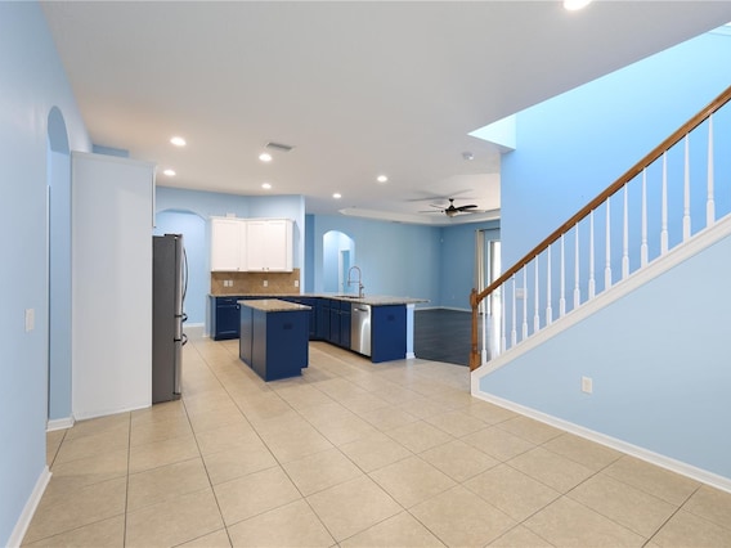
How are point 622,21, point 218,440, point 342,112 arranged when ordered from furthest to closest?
point 342,112
point 218,440
point 622,21

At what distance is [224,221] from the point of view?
723 cm

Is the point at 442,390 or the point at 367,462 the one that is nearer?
the point at 367,462

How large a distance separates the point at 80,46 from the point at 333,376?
153 inches

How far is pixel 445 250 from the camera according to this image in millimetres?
12207

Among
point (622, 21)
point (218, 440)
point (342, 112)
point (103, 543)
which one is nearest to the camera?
point (103, 543)

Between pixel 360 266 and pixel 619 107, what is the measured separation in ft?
26.4

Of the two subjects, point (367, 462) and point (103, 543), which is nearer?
point (103, 543)

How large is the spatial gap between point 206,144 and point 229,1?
8.92 ft

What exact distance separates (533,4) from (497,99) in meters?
1.16

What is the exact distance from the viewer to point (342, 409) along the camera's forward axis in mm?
3516

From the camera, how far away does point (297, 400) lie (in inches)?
148

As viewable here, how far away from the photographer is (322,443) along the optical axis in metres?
2.83

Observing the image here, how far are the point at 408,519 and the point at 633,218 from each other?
3.45m

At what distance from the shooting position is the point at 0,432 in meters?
1.69

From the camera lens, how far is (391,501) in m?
2.10

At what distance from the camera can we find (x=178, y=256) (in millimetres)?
3867

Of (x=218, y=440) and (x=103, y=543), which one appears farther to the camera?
(x=218, y=440)

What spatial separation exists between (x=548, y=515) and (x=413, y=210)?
859cm

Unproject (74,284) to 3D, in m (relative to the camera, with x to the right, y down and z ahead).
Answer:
(-2.57, 0.10, 3.30)

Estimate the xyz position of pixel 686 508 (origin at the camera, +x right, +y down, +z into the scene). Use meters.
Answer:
(1.84, 1.35, 1.97)

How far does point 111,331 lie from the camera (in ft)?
11.3

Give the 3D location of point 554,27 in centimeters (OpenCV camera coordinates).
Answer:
(123, -161, 228)
